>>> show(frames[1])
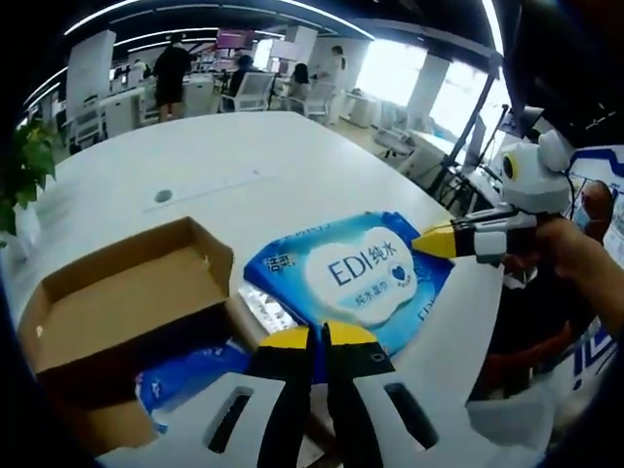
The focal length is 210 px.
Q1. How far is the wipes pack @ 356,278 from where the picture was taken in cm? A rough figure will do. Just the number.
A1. 14

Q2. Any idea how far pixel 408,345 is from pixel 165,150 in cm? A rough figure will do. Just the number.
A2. 71

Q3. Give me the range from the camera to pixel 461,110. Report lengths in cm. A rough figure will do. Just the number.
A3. 293

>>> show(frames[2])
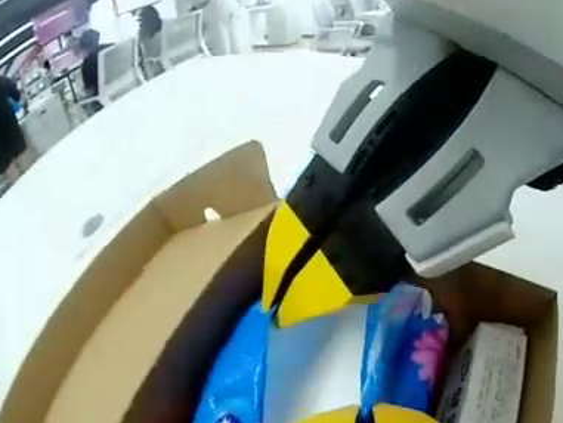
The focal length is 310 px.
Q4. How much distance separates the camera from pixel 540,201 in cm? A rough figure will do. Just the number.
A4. 26

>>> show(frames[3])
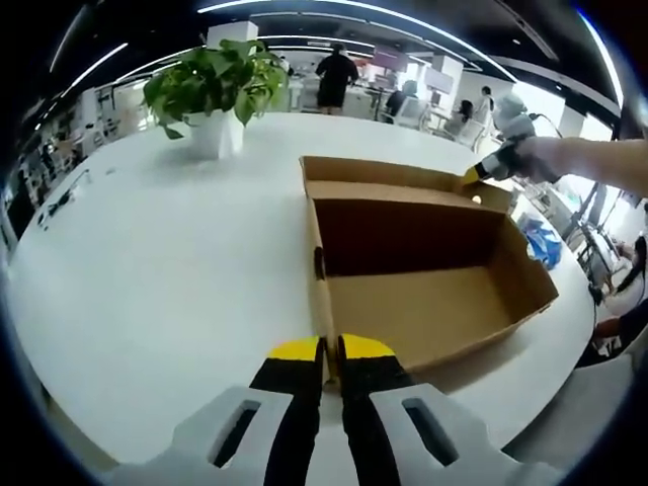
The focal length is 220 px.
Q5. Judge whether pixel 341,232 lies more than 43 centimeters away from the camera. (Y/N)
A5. N

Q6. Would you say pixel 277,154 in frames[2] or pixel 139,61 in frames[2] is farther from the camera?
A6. pixel 139,61 in frames[2]

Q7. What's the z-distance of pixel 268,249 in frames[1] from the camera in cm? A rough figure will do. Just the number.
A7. 13

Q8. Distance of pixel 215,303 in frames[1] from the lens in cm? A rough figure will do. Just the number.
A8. 13

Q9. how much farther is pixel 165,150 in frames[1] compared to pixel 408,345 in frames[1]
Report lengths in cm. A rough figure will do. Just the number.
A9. 19

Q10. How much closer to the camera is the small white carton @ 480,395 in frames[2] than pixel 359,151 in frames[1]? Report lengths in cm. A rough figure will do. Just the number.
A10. 62

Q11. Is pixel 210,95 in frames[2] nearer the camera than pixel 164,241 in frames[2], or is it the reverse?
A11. pixel 164,241 in frames[2]

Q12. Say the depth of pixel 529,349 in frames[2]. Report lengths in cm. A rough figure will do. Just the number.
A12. 10

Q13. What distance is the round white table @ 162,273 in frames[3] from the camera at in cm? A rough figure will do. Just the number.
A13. 21

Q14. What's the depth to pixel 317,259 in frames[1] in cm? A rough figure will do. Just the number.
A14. 14

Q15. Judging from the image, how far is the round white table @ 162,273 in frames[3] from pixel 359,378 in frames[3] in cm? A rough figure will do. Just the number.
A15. 26

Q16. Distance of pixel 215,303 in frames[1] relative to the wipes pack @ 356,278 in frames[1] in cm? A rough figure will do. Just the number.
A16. 11

